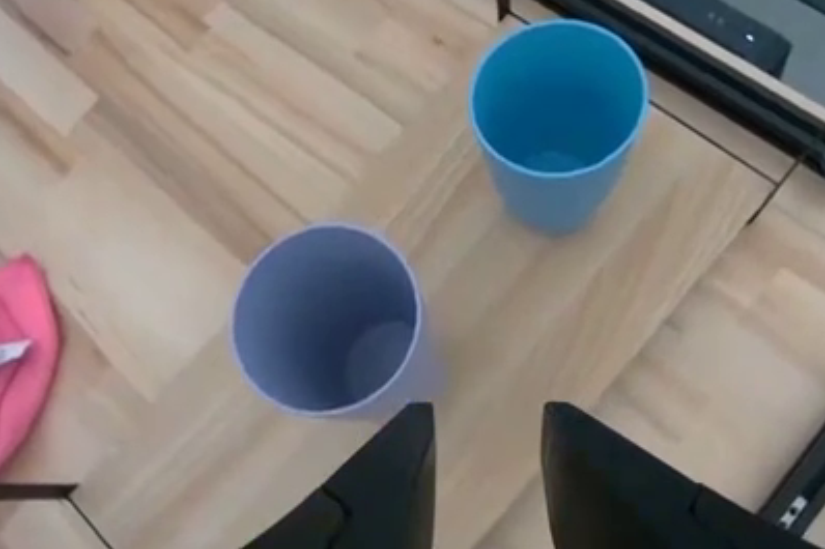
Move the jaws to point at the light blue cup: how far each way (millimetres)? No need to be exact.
right 52; up 48
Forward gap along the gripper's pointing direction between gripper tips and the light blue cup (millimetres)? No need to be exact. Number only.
262
